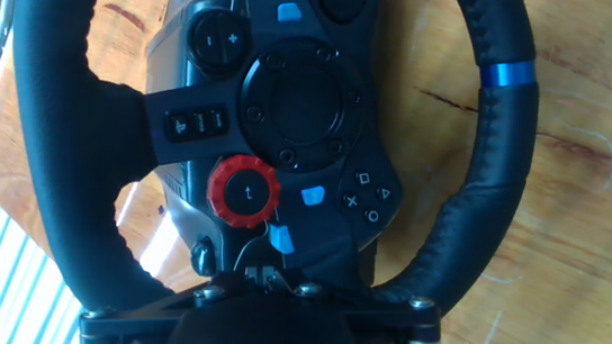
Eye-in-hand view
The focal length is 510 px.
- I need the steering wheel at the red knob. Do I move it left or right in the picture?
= right
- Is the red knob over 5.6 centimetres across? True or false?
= false
